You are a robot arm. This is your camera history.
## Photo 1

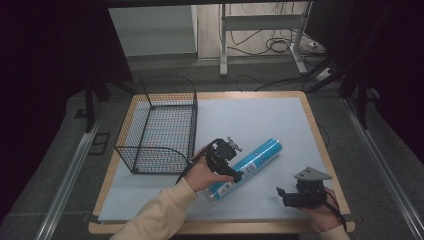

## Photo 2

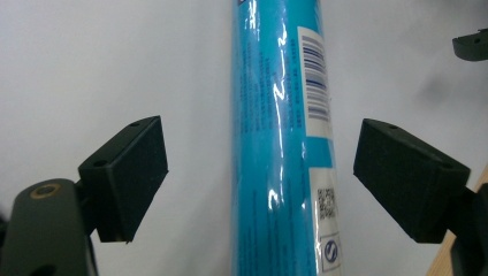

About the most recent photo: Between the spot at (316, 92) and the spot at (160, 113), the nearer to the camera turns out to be the spot at (316, 92).
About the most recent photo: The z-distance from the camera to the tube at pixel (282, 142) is 12.1 cm.
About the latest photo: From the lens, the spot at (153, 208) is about 17.0 cm away.
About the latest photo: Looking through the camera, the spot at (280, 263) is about 11.2 cm away.
